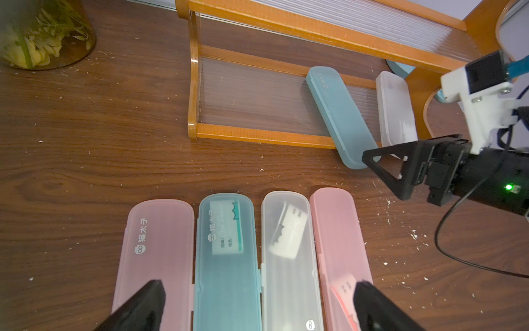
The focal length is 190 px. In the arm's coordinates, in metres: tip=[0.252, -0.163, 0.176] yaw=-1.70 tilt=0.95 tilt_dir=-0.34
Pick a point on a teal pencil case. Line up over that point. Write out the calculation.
Teal pencil case: pixel (226, 271)
Going straight down, the gripper lands at: (230, 280)
Offset right in the picture ≈ -0.005 m
Offset up in the picture ≈ 0.008 m
Picture right, in the arm's axes = (cos(yaw), sin(yaw)) = (cos(-1.70), sin(-1.70)) = (-0.129, -0.992)
Picture up, in the arm's axes = (-sin(yaw), cos(yaw)) = (0.992, -0.129)
Move = offset right · picture right + offset up · picture up = -0.005 · (-0.129, -0.992) + 0.008 · (0.992, -0.129) = (0.009, 0.004) m
Goal = tip + move = (0.252, -0.163) + (0.009, 0.004) = (0.261, -0.159) m
Length of the move = √(0.009² + 0.004²) = 0.010 m
Lined up to begin with (within 0.02 m)? 0.010 < 0.02, so yes
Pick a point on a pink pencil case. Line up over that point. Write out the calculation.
Pink pencil case: pixel (340, 248)
Going straight down, the gripper lands at: (230, 280)
Offset right in the picture ≈ 0.155 m
Offset up in the picture ≈ 0.036 m
Picture right, in the arm's axes = (cos(yaw), sin(yaw)) = (cos(-1.70), sin(-1.70)) = (-0.129, -0.992)
Picture up, in the arm's axes = (-sin(yaw), cos(yaw)) = (0.992, -0.129)
Move = offset right · picture right + offset up · picture up = 0.155 · (-0.129, -0.992) + 0.036 · (0.992, -0.129) = (0.016, -0.158) m
Goal = tip + move = (0.252, -0.163) + (0.016, -0.158) = (0.268, -0.321) m
Length of the move = √(0.016² + (-0.158)²) = 0.159 m
Lined up to begin with (within 0.02 m)? 0.159 ≥ 0.02, so no
